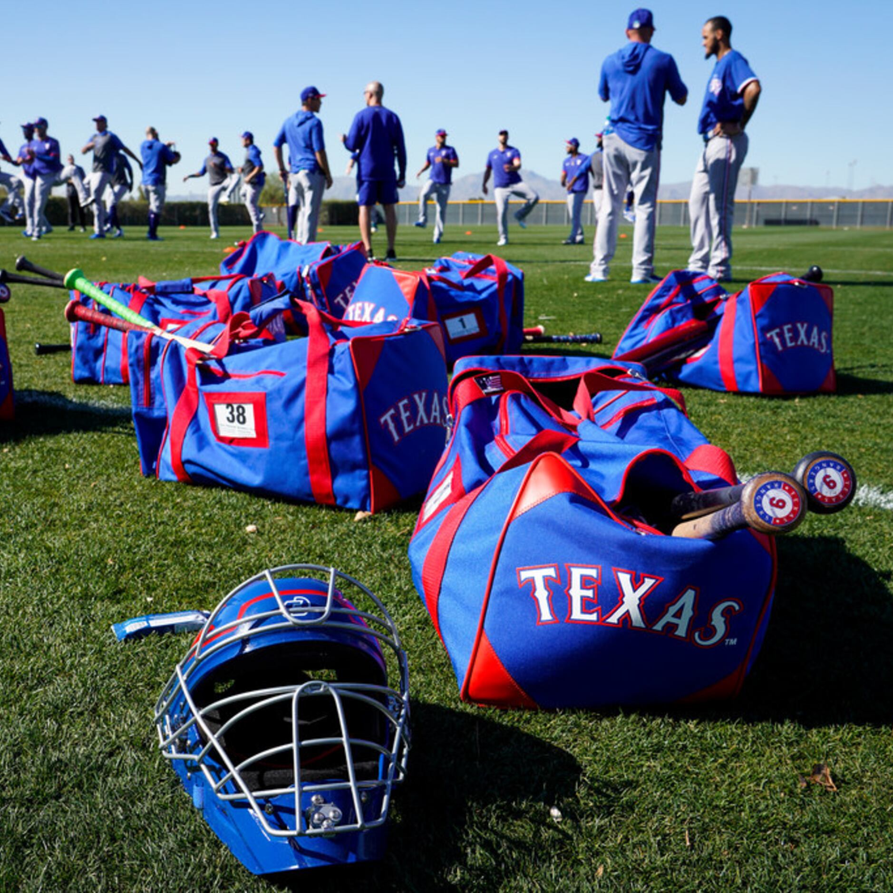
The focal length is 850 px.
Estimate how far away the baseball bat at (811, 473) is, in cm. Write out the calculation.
Endpoints: (675, 497), (856, 490)
Actual size ~ 29.4 cm
Size in pixels = sqrt((856 - 675)**2 + (497 - 490)**2) = 181 px
Depth = focal length * actual size / size in pixels = 850 * 29.4 / 181 = 138.1 cm
